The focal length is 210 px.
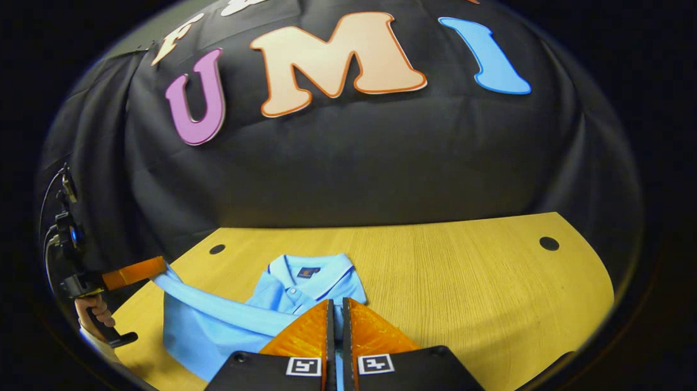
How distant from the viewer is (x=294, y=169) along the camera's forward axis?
46.1 centimetres

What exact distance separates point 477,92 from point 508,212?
34.4 centimetres

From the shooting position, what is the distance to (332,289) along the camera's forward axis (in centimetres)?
30.2

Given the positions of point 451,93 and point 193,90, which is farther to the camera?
point 193,90

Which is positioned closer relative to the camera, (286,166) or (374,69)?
(374,69)

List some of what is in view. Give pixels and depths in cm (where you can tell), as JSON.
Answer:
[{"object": "shirt", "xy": [204, 339]}, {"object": "stretched sleeve", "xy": [218, 308]}, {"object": "table", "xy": [471, 282], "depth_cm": 26.1}]

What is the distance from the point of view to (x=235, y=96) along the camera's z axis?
39.2cm

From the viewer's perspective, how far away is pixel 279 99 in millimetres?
393

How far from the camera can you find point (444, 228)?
439mm

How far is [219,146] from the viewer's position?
0.453 m

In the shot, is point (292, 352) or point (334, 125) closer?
point (292, 352)

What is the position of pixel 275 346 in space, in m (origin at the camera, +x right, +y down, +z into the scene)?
(-0.035, 0.082, 0.066)

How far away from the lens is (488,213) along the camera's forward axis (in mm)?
426

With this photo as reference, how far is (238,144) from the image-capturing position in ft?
1.464

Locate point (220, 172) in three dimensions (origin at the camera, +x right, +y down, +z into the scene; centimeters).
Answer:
(-35.7, -8.3, 48.7)

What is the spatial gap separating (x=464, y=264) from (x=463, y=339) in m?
0.171

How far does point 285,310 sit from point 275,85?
51.8cm

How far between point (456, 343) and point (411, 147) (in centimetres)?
39.9
